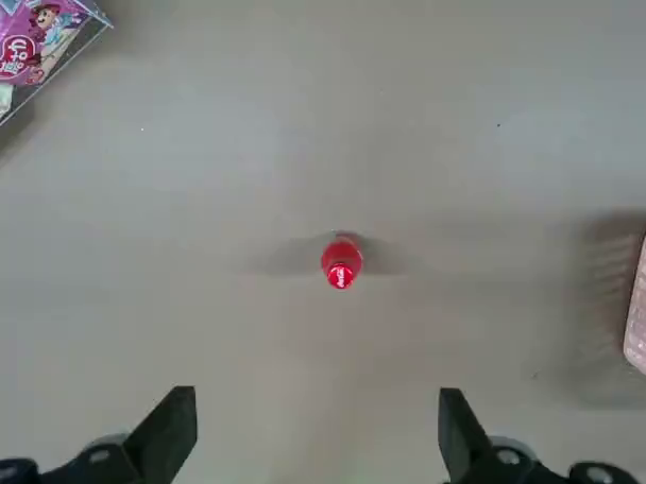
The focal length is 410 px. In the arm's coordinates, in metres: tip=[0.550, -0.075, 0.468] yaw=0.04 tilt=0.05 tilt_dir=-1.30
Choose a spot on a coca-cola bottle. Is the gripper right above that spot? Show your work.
Coca-cola bottle: at (340, 262)
Where the gripper would land: (336, 250)
Gap right in the image: about 0.005 m
Gap up in the image: about -0.007 m
Image right, in the arm's axes = (cos(yaw), sin(yaw)) = (cos(0.04), sin(0.04)) = (0.999, 0.040)
Image up, in the arm's axes = (-sin(yaw), cos(yaw)) = (-0.040, 0.999)
Move = gap right * image right + gap up * image up = 0.005 * (0.999, 0.040) + (-0.007) * (-0.040, 0.999) = (0.005, -0.007) m
Target = tip + move = (0.550, -0.075) + (0.005, -0.007) = (0.555, -0.082) m
Distance to move = sqrt(0.005^2 + (-0.007)^2) = 0.009 m
Lined up (within 0.02 m)? 0.009 < 0.02, so yes
